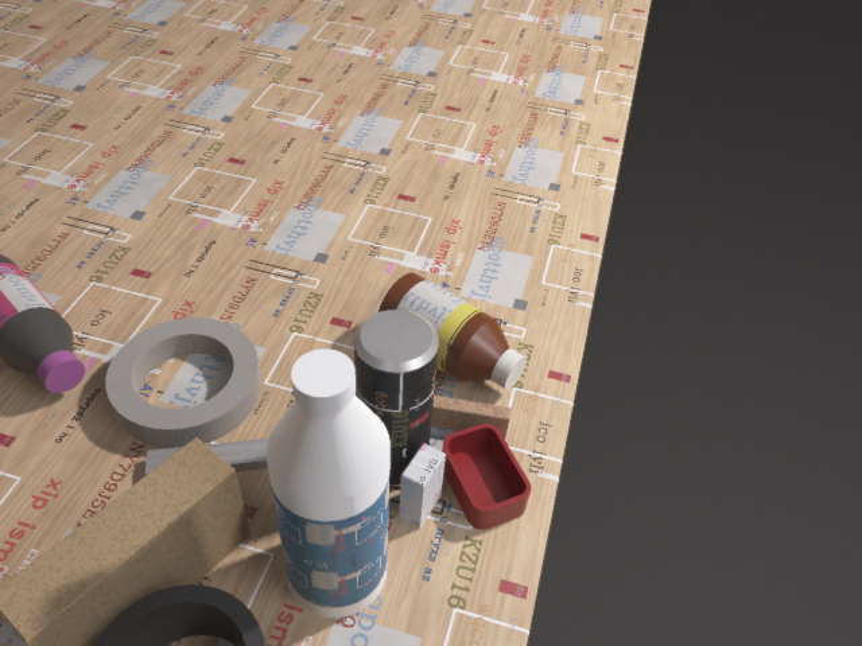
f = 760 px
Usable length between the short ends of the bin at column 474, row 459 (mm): 60 millimeters
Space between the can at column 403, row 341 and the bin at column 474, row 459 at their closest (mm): 9 millimeters
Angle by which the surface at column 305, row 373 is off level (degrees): 0°
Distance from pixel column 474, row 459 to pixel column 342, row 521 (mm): 186 millimeters
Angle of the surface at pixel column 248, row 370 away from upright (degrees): 89°
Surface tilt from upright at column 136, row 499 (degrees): 90°
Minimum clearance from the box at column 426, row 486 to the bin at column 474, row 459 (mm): 10 millimeters
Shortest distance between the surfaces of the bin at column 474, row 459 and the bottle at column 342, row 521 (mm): 63 millimeters
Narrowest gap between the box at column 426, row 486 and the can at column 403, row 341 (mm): 5 millimeters
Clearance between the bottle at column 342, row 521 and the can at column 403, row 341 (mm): 36 millimeters
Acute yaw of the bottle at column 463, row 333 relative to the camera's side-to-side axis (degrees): 38°
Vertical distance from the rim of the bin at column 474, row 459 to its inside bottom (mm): 22 millimeters
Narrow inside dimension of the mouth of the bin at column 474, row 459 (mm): 38 millimeters
